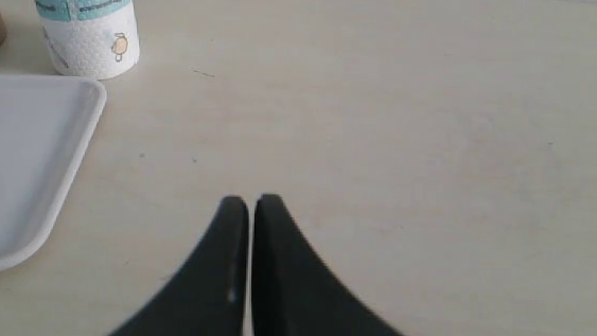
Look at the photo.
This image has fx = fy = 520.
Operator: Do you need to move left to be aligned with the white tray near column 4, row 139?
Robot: yes
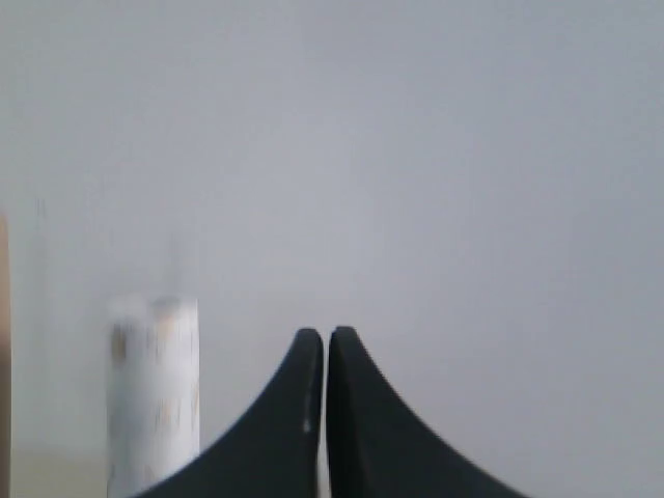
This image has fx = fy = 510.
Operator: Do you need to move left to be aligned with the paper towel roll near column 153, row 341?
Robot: yes
